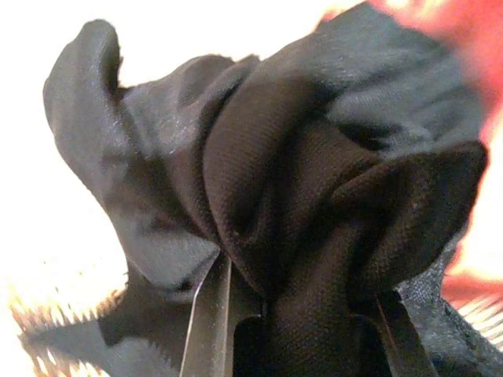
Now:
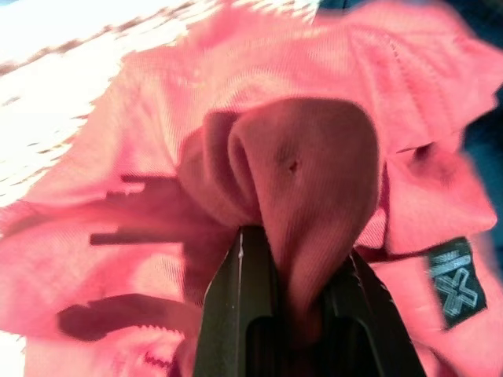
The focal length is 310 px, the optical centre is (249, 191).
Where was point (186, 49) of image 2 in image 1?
out of view
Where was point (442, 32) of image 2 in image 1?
out of view
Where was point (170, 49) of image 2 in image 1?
out of view
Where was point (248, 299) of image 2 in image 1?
on the gripper
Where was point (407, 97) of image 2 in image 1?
out of view
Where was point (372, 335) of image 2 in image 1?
on the gripper
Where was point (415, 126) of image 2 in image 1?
out of view
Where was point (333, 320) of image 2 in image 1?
on the gripper
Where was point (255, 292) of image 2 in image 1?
on the gripper
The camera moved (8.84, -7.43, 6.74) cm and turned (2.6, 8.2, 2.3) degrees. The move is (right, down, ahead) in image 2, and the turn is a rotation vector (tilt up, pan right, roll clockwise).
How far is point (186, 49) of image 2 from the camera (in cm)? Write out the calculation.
Same point in image 1: out of view, so can't triangulate
Depth ≈ 12.3 cm
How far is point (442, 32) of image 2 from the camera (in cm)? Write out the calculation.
Same point in image 1: out of view, so can't triangulate
Depth ≈ 14.6 cm
